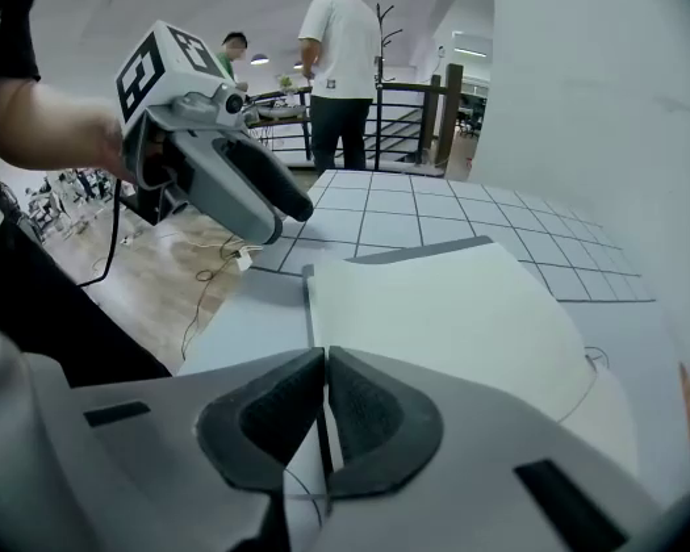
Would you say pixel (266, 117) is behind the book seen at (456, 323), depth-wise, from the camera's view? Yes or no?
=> Yes
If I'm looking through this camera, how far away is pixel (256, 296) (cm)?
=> About 16.7 centimetres
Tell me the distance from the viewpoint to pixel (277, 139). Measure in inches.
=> About 85.6 inches
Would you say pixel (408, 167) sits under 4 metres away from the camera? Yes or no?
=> Yes
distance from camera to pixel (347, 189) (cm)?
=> About 29.6 centimetres
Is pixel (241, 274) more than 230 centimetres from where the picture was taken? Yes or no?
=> No
